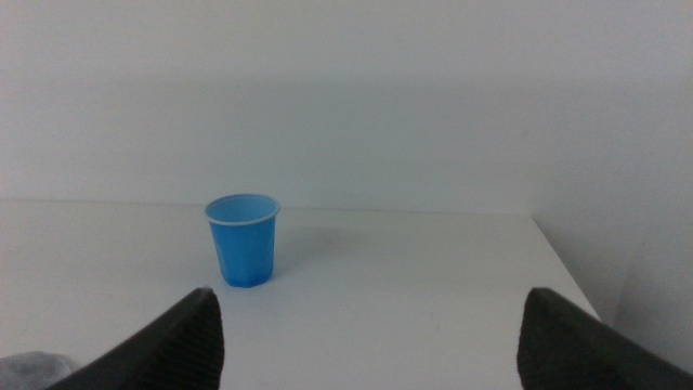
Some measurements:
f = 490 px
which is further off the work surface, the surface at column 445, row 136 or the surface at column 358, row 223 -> The surface at column 445, row 136
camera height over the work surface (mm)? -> Approx. 265 mm
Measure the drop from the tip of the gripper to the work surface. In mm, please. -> Approx. 191 mm
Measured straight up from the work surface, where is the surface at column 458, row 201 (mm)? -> Approx. 18 mm
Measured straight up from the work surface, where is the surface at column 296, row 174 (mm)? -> Approx. 51 mm
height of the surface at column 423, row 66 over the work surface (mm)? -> Approx. 193 mm
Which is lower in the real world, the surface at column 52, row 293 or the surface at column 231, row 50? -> The surface at column 52, row 293
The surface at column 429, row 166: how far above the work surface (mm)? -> Approx. 66 mm
